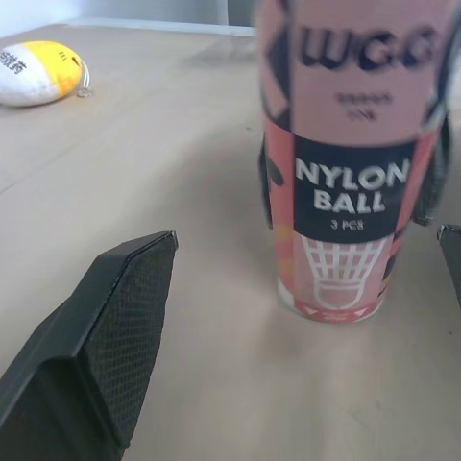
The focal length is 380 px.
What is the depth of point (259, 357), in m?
0.163
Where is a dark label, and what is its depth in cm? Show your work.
Pixel: (349, 187)
Endpoints: (294, 189), (402, 193)
Span in the image = √((402 - 294)² + (193 - 189)²) = 108 px
Physical span ≈ 3.5 cm
Distance = focal length · physical span / span in the image = 380 · 3.5 / 108 = 12.3 cm
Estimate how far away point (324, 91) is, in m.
0.098
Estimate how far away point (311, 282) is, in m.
0.151
